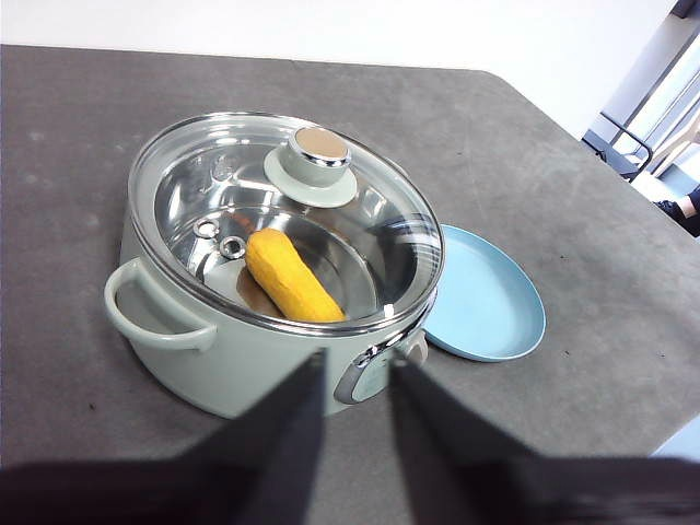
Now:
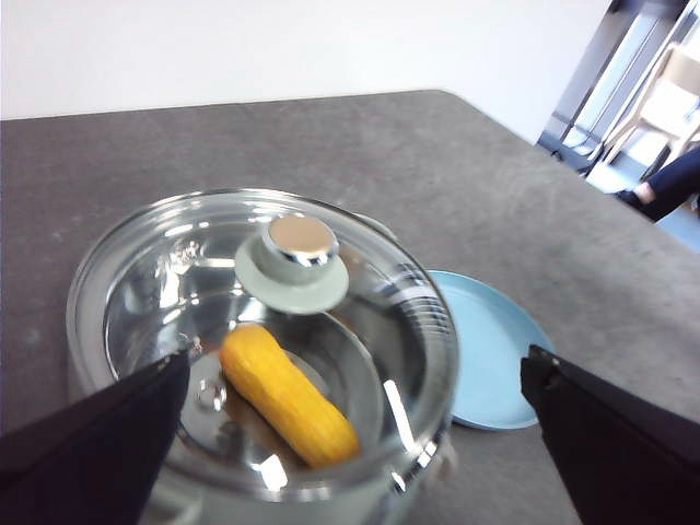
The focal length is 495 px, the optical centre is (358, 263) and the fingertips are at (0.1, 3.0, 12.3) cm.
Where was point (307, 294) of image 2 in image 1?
[321, 193]
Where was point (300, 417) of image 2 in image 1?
[303, 300]
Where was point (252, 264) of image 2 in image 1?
[279, 165]
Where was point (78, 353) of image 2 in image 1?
[135, 211]
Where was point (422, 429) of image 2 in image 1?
[398, 314]
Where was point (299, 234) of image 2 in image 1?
[319, 142]
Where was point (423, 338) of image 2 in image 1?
[415, 254]
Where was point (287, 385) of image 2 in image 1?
[295, 276]
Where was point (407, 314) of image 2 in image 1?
[405, 235]
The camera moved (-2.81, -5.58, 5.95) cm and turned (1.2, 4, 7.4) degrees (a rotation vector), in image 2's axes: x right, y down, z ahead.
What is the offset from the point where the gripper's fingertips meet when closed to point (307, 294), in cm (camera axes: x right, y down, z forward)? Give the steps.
In image 1: (321, 193)
Lens distortion: small
Corrected for the turn = (321, 193) rotated by (-1.2, -4, -7.4) degrees = (278, 211)
Shift in y = 211 − 294 = -83 px
Pixels from centre = 211 − 263 = -52 px
Depth = (focal length × move down − pixels from centre × move ahead) / shift = (495 × (-5.58) − (-52) × 5.95) / (-83) = (-2762.1 − (-309.4)) / (-83) = -2452.7 / (-83) = 29.6 cm
Right of the camera = (x − centre x) × depth / focal length = (307 − 358) × 29.6 / 495 = -3.0 cm
Down from the camera = (y − centre y) × depth / focal length = (294 − 263) × 29.6 / 495 = 1.9 cm
From the fingertips = (right, down, depth) − fingertips = (-3.0, 1.9, 29.6) − (0.1, 3.0, 12.3) = (-3.1, -1.1, 17.3) cm
If I closed now, would that point be between the fingertips? no
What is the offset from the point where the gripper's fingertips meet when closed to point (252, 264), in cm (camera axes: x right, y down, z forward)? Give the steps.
In image 1: (279, 165)
Lens distortion: small
Corrected for the turn = (279, 165) rotated by (-1.2, -4, -7.4) degrees = (232, 188)
Shift in y = 188 − 264 = -76 px
Pixels from centre = 188 − 263 = -75 px
Depth = (focal length × move down − pixels from centre × move ahead) / shift = (495 × (-5.58) − (-75) × 5.95) / (-76) = (-2762.1 − (-446.25)) / (-76) = -2315.85 / (-76) = 30.5 cm
Right of the camera = (x − centre x) × depth / focal length = (252 − 358) × 30.5 / 495 = -6.5 cm
Down from the camera = (y − centre y) × depth / focal length = (264 − 263) × 30.5 / 495 = 0.1 cm
From the fingertips = (right, down, depth) − fingertips = (-6.5, 0.1, 30.5) − (0.1, 3.0, 12.3) = (-6.6, -2.9, 18.2) cm
If I closed now, would that point be between the fingertips? no
